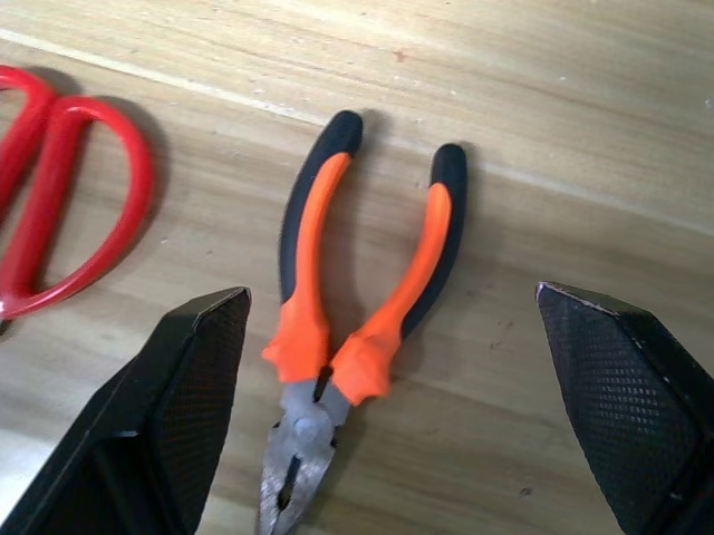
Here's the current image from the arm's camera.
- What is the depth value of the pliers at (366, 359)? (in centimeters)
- Approx. 13.0 cm.
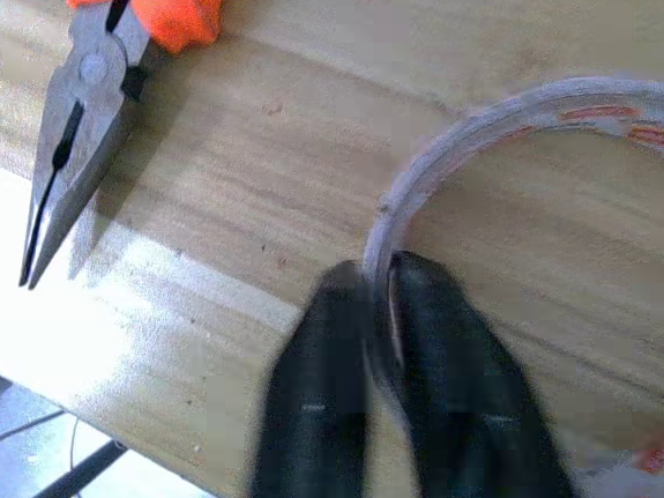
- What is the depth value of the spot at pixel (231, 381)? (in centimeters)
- Approx. 12.6 cm.
